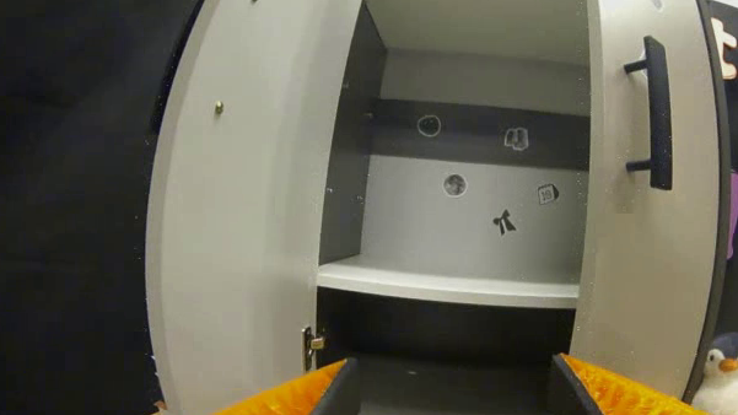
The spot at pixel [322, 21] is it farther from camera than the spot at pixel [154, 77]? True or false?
false
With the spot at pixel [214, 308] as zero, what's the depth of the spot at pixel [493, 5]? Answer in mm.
The distance from the camera to the spot at pixel [493, 5] exceeds that to the spot at pixel [214, 308] by 243 mm.
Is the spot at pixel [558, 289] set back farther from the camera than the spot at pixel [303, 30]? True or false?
true
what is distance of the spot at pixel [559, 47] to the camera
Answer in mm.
The spot at pixel [559, 47] lies at roughly 561 mm from the camera.
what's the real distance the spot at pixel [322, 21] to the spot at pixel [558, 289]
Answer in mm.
The actual distance between the spot at pixel [322, 21] and the spot at pixel [558, 289] is close to 424 mm.
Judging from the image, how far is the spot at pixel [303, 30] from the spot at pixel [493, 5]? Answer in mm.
The distance from the spot at pixel [303, 30] to the spot at pixel [493, 5] is 319 mm.
